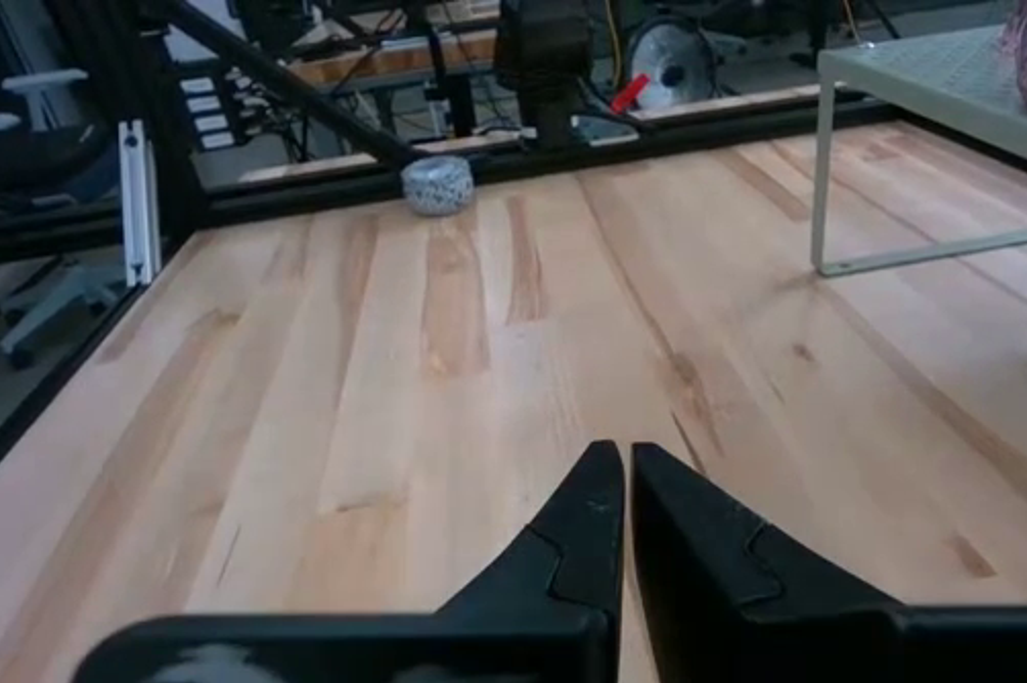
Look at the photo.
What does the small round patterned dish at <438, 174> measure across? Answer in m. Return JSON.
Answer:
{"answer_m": 0.062}
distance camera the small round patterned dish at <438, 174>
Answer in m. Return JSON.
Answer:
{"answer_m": 0.590}
